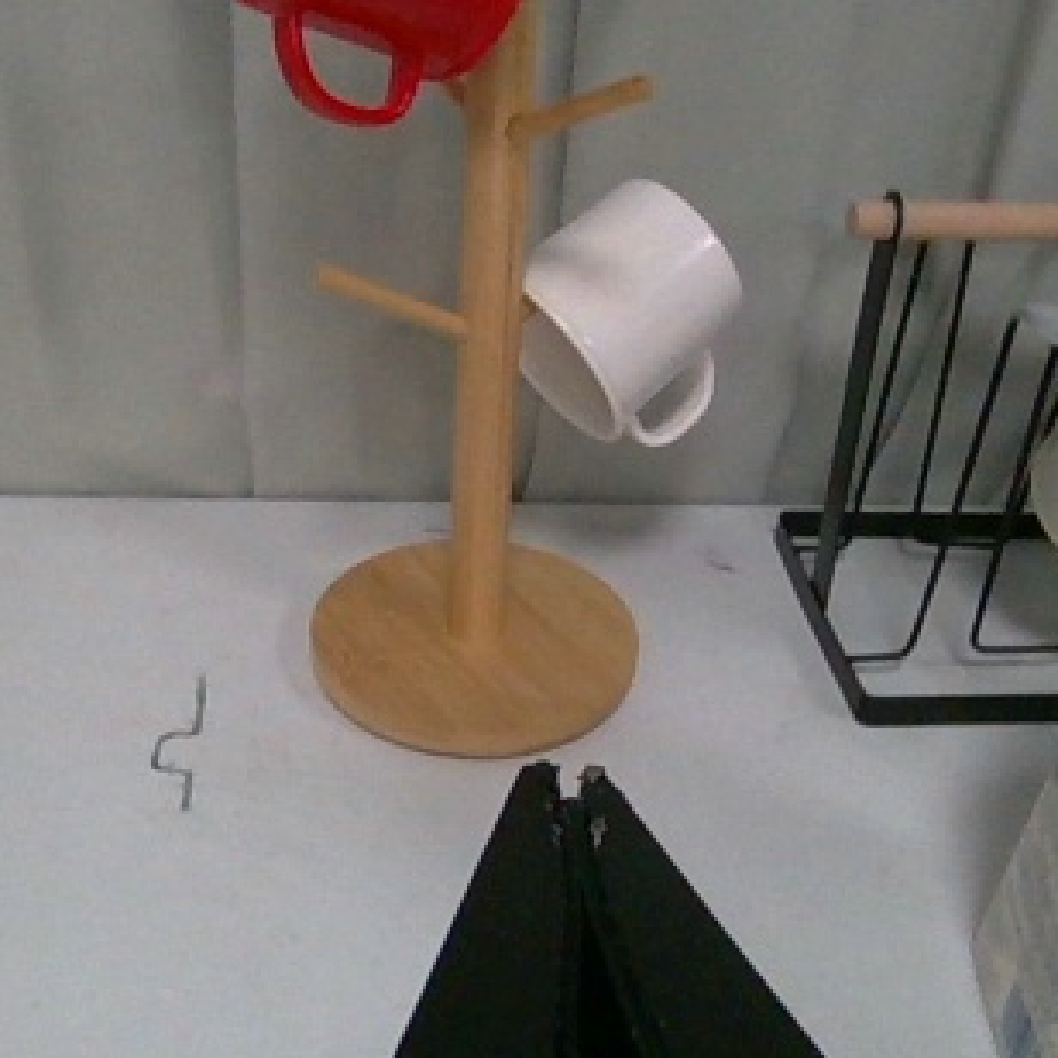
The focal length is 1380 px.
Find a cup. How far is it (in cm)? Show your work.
Pixel: (630, 286)
Endpoints: (589, 436), (660, 188)
Size in the image = √((660 - 589)² + (436 - 188)²) = 258 px
Actual size ≈ 9.0 cm
Distance from the camera = focal length · actual size / size in the image = 1380 · 9.0 / 258 = 48.1 cm
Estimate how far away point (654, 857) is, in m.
0.088
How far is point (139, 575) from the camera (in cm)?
57.7
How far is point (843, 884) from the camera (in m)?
0.440
